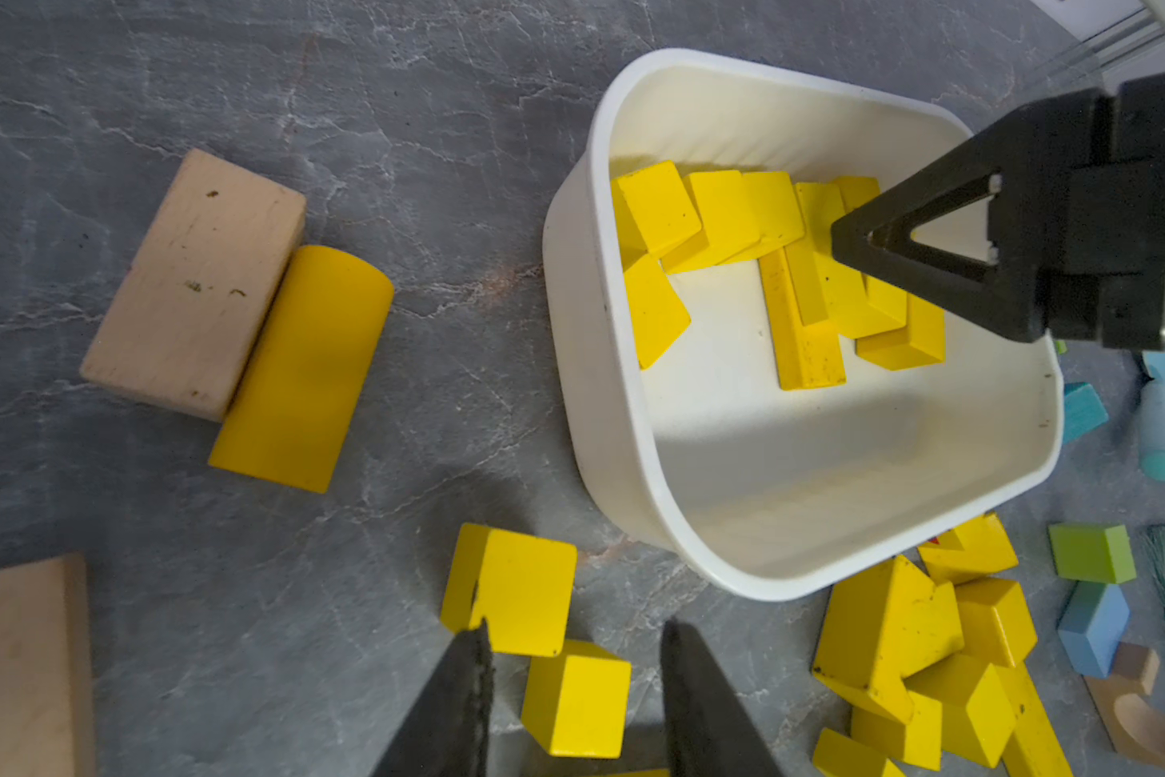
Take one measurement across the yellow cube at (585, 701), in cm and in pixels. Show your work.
Actual span ≈ 3.3 cm
Endpoints: (525, 692), (627, 708)
Apparent span = √((627 - 525)² + (708 - 692)²) = 103 px
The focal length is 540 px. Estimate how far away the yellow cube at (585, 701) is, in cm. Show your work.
Depth = focal length · actual span / apparent span = 540 · 3.3 / 103 = 17.3 cm
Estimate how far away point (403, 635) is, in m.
0.166
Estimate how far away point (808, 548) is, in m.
0.178
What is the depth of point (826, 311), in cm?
23.9
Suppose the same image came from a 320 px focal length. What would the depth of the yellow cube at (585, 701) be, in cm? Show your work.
Depth = focal length · actual span / apparent span = 320 · 3.3 / 103 = 10.3 cm
